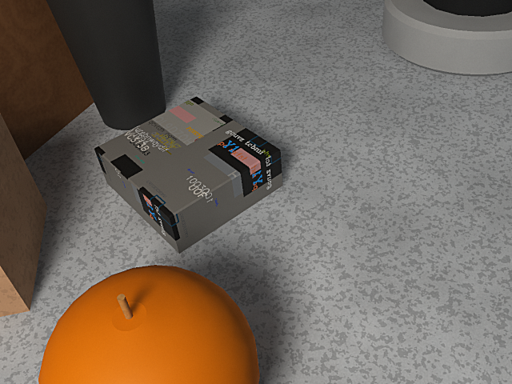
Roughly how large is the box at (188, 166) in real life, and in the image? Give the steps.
True size ≈ 8.1 cm
Edge pixels: (130, 205), (246, 128)
Size in pixels = √((246 − 130)² + (205 − 128)²) = 139 px
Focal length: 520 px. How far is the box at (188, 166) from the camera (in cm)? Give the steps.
Distance from the camera = focal length × true size / size in pixels = 520 × 8.1 / 139 = 30.3 cm
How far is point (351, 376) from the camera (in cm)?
22.2
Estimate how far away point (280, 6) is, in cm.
50.0
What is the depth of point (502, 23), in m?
0.366
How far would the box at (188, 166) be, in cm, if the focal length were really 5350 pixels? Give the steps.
Distance from the camera = focal length × true size / size in pixels = 5350 × 8.1 / 139 = 311.8 cm
